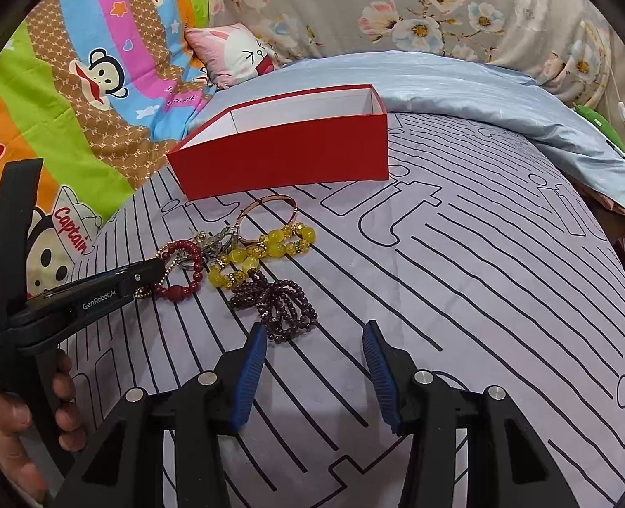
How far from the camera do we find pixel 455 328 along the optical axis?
4.90 inches

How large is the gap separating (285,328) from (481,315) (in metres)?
0.118

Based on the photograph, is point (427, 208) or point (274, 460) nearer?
point (274, 460)

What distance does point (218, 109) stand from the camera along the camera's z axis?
1.653 ft

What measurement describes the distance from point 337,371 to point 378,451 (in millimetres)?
48

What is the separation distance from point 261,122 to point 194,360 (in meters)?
0.364

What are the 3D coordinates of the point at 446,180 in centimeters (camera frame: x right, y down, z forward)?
(13.1, -7.3, 22.0)

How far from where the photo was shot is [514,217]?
0.171 metres

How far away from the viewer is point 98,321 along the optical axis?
0.177m

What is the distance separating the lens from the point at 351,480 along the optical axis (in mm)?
82

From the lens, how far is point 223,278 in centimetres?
17.7

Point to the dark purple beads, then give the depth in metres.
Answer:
[276,307], 0.152 metres

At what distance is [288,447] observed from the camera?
0.321ft

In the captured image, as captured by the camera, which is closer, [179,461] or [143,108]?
[179,461]

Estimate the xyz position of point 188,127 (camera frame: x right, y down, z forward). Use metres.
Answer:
(-0.277, -0.289, 0.478)

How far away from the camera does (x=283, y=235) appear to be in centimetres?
19.7

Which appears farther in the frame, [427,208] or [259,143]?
[259,143]

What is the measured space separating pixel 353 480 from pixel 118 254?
31.1 centimetres
